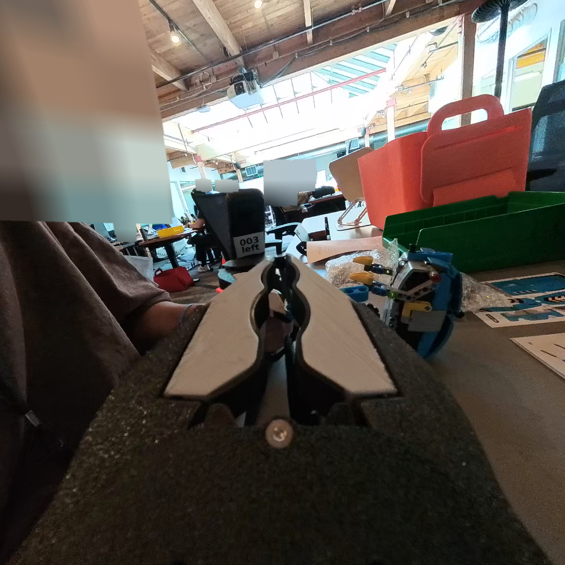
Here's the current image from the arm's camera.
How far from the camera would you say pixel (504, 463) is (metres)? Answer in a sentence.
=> The range from the camera to pixel (504, 463) is 0.169 m.
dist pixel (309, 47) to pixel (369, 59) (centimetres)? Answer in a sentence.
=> The distance of pixel (309, 47) from pixel (369, 59) is about 139.7 cm.
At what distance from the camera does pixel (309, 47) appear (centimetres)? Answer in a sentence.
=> In camera coordinates, pixel (309, 47) has a depth of 397.9 cm.
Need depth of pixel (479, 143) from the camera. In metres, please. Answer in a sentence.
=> In this image, the depth of pixel (479, 143) is roughly 0.540 m.
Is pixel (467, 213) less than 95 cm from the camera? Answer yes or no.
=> Yes
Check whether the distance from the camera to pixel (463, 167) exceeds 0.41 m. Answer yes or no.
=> Yes
